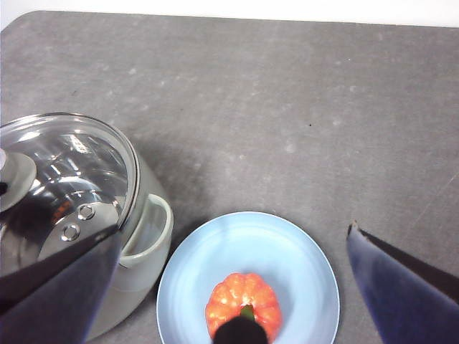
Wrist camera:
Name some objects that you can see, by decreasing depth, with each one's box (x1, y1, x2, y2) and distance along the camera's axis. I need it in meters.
1. white pot with glass lid: [0, 113, 173, 339]; 0.431 m
2. light blue plate: [157, 212, 339, 344]; 0.378 m
3. orange pumpkin: [205, 273, 282, 343]; 0.325 m

